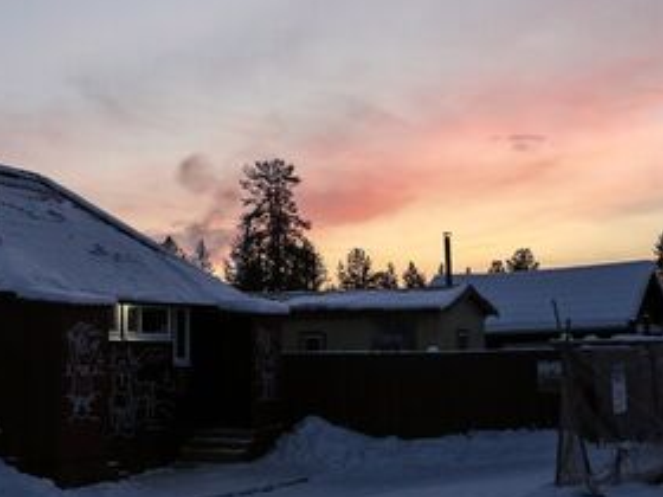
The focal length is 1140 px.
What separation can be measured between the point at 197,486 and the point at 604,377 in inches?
304

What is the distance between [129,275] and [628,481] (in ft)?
34.6

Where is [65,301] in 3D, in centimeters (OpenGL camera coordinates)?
(-455, -91, -1938)

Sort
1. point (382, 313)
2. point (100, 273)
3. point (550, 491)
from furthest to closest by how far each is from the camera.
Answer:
point (382, 313) → point (100, 273) → point (550, 491)

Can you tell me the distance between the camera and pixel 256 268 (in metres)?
73.8

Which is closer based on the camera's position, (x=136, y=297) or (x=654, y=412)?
(x=654, y=412)

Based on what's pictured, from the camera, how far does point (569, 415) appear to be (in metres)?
16.7

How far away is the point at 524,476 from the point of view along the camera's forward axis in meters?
19.8

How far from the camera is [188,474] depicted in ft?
73.5

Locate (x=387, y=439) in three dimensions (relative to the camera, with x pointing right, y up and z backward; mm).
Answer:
(1189, -4134, -25255)

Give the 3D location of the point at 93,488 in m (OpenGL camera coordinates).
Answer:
(-4.01, -4.04, -19.28)

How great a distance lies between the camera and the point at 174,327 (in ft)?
79.7

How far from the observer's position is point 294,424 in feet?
85.2

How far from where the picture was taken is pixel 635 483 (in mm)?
17490

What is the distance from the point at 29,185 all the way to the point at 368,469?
9.41 meters

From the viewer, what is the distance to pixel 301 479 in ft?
72.9

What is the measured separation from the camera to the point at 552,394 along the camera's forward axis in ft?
82.6

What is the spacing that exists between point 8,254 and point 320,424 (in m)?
8.63

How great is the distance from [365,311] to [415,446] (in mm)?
12288

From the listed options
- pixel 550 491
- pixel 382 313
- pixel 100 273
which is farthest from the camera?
pixel 382 313

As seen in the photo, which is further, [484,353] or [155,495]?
[484,353]

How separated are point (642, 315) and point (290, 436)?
91.8ft
